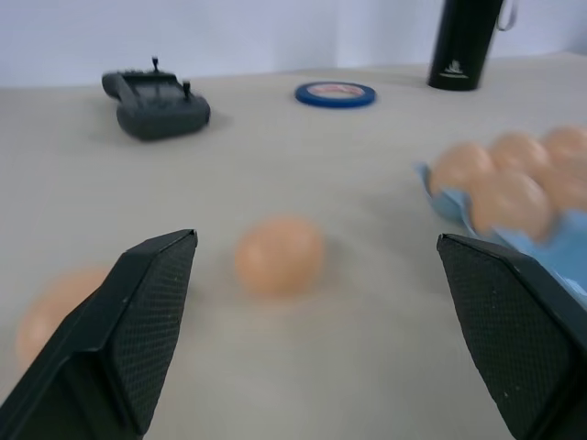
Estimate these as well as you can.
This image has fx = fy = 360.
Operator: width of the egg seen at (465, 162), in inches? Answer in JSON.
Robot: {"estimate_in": 1.7}
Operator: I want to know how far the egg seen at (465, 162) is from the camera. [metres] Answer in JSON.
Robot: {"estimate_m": 0.227}
